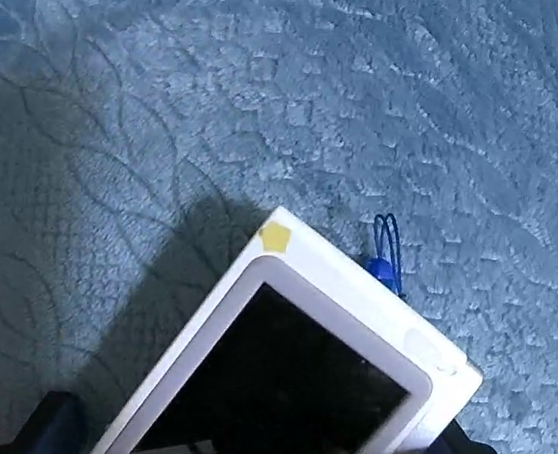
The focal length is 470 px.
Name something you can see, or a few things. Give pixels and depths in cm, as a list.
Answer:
- blue blanket (312,2): 10.5 cm

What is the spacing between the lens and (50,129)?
9.7 centimetres

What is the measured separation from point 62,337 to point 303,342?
55 millimetres

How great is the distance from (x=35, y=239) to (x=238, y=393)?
5.7 centimetres

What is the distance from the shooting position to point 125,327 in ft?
0.318

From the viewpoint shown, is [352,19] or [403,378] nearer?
[403,378]

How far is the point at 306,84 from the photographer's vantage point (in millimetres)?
104

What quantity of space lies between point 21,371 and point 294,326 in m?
0.066

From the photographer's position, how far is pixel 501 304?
10.7 centimetres

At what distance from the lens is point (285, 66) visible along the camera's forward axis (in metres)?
0.104

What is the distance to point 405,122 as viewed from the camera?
0.348ft

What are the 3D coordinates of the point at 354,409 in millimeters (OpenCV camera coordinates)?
(15, 34, 82)

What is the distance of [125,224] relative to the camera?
3.86 inches

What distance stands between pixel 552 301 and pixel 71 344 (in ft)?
0.397

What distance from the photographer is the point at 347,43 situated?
4.17 inches

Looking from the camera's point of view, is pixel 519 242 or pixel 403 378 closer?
pixel 403 378

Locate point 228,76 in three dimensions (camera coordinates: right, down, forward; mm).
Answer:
(-11, -34, 102)
